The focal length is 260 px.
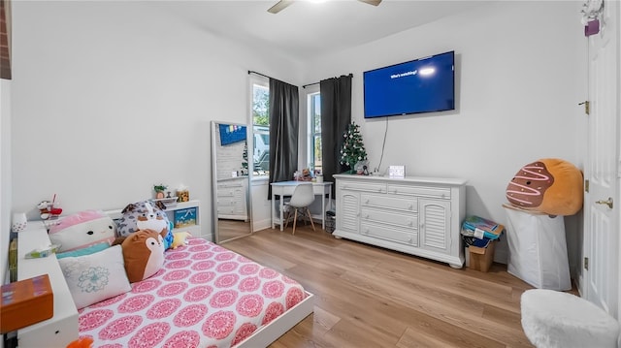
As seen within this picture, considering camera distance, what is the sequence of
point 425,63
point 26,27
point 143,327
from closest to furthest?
1. point 143,327
2. point 26,27
3. point 425,63

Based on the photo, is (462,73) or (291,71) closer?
(462,73)

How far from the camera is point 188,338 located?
1.29 metres

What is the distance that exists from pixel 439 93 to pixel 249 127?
2.55 meters

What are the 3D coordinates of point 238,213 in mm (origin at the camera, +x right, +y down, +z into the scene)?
(-1030, 567, 3664)

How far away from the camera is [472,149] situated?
2912 millimetres

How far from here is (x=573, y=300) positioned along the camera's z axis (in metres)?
1.27

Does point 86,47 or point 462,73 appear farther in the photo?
point 462,73

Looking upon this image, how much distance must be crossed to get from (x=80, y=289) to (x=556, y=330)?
245cm

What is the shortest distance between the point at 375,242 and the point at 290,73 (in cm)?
304

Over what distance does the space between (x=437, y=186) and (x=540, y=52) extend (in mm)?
1609

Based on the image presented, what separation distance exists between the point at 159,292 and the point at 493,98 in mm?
3531

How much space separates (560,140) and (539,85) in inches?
22.2

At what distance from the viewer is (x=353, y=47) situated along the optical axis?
12.6 ft

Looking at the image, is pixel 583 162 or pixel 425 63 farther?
pixel 425 63

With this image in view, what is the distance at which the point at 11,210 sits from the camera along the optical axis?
6.34 ft

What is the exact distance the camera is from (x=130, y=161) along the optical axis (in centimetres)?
267

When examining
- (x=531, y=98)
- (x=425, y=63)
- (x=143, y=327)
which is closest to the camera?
(x=143, y=327)

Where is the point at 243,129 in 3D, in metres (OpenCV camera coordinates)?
(-0.97, -0.64, 3.68)

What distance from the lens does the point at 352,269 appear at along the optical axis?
2578 millimetres

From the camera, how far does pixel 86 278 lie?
154cm

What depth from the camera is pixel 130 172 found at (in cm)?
267

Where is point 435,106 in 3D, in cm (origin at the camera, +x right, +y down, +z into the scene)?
(149, -81, 307)
